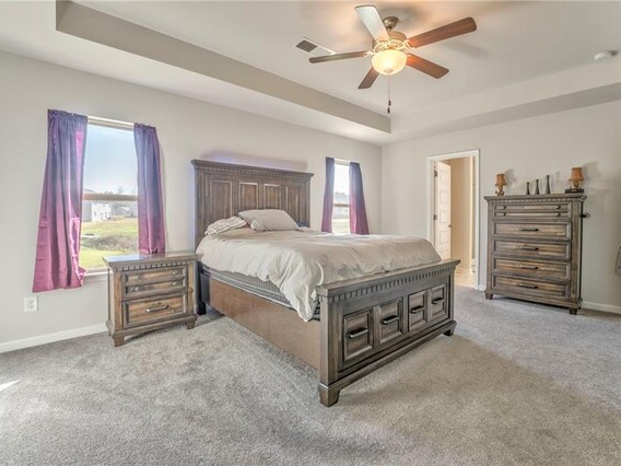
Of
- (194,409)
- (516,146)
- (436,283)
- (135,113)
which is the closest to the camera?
(194,409)

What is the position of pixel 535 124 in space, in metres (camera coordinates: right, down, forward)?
(3.02, -1.46, 4.16)

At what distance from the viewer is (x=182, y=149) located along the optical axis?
374cm

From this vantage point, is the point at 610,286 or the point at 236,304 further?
the point at 610,286

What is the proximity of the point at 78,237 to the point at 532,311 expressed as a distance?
489cm

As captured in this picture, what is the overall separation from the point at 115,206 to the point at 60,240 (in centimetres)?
62

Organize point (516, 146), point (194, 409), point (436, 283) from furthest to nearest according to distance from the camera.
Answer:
point (516, 146), point (436, 283), point (194, 409)

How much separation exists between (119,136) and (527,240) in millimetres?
4821

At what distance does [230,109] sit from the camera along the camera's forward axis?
4106 millimetres

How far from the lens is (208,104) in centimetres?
392

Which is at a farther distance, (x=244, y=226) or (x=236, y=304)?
(x=244, y=226)

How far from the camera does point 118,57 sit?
2813 mm

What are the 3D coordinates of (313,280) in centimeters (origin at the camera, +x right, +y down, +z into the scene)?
(2, 30, 200)

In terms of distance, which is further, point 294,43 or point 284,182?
point 284,182

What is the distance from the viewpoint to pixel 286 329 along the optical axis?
229cm

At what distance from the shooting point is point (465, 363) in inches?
93.8

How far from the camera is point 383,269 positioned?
2393mm

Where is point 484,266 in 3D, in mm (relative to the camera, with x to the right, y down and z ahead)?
(2638, 504, 4715)

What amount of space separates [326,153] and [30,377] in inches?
168

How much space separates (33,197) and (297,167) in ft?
9.83

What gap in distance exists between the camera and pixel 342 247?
2.25 metres

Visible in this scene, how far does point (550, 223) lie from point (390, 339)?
279 cm

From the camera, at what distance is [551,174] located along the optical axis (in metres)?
4.05
